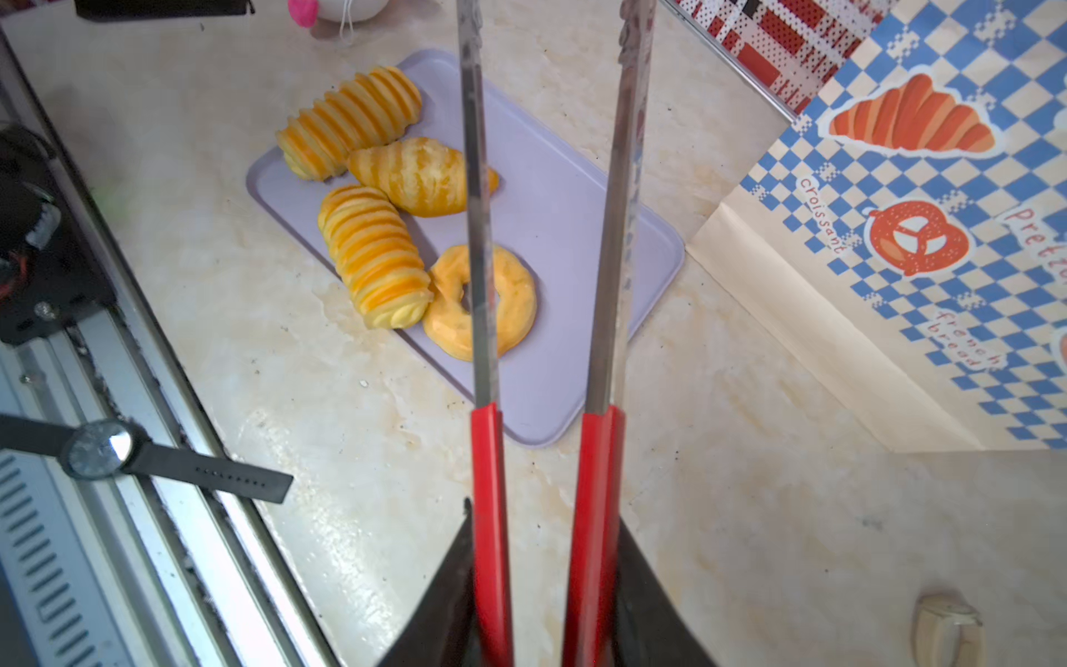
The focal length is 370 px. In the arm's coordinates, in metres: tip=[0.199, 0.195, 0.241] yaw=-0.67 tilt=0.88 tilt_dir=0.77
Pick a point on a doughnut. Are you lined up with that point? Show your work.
Doughnut: at (513, 300)
Spot straight below the gripper: (494, 510)
Gap right in the picture: about 0.009 m
Gap up in the picture: about 0.158 m
Picture right, in the arm's axes = (cos(yaw), sin(yaw)) = (cos(-0.67), sin(-0.67)) = (0.784, -0.621)
Picture up, in the arm's axes = (-sin(yaw), cos(yaw)) = (0.621, 0.784)
Move = gap right * picture right + gap up * picture up = 0.009 * (0.784, -0.621) + 0.158 * (0.621, 0.784) = (0.105, 0.118) m
Goal = tip + move = (0.199, 0.195) + (0.105, 0.118) = (0.304, 0.313) m
Length of the move = sqrt(0.105^2 + 0.118^2) = 0.158 m
Lined up (within 0.02 m)? 0.158 >= 0.02, so no
